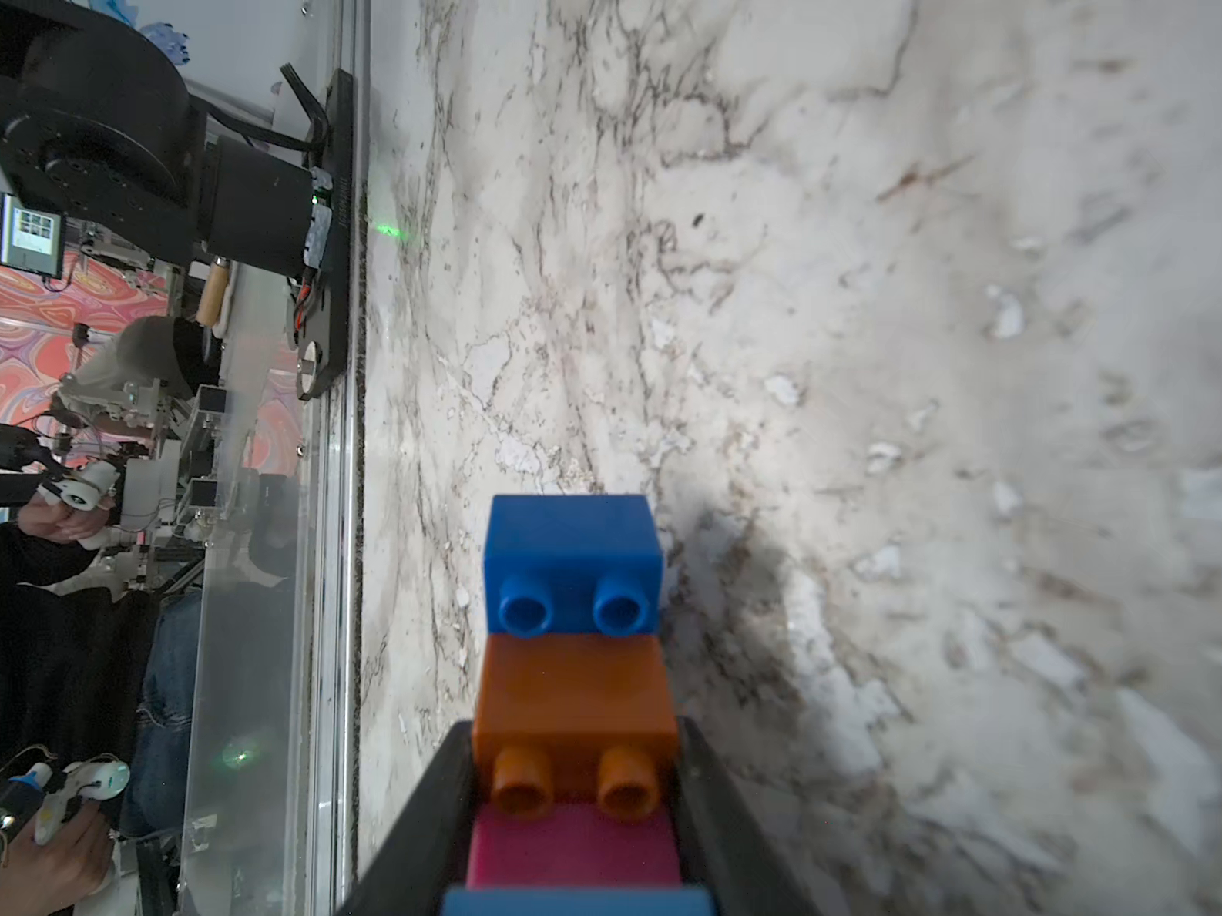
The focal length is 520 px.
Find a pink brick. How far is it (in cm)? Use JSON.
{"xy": [573, 849], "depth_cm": 7.7}
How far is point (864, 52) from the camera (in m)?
0.09
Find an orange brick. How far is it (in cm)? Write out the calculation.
Pixel: (573, 695)
Opposite edges: (474, 724), (676, 727)
Size in pixels = √((676 - 474)² + (727 - 724)²) = 202 px
Real size ≈ 3.1 cm
Depth = focal length · real size / size in pixels = 520 · 3.1 / 202 = 8.0 cm
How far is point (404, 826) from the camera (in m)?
0.07
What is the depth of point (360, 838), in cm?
22.9
